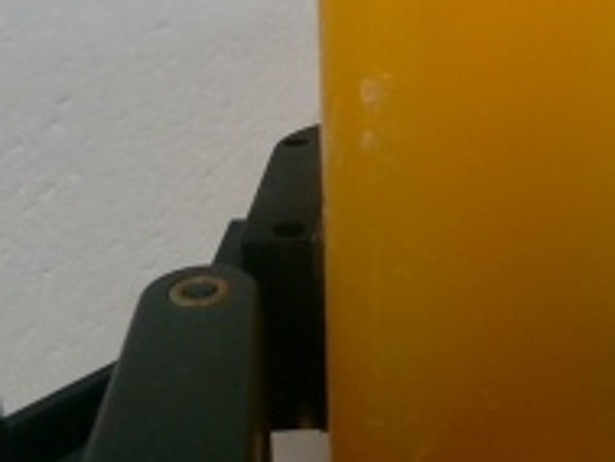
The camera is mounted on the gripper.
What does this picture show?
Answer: A close-up of a dark gripper finger next to a large, smooth yellow-orange object, with a pale textured surface behind.
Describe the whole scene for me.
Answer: A smooth yellow-orange object fills the right side of the frame, with a couple of pale shiny marks near its left edge. Dark gripper linkage parts come up from the lower left and sit right beside it, one with a brass-coloured ring around a pin. The background is a whitish, slightly rough surface.
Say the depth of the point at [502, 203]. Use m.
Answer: about 0.066 metres
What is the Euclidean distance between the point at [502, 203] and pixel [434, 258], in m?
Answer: about 0.008 metres
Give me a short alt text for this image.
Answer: Dark gripper finger beside a smooth yellow-orange object.
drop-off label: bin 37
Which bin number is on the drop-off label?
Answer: Bin 37
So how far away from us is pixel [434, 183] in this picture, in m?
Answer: about 0.066 metres
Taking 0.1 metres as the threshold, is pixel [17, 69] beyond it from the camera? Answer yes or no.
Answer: yes
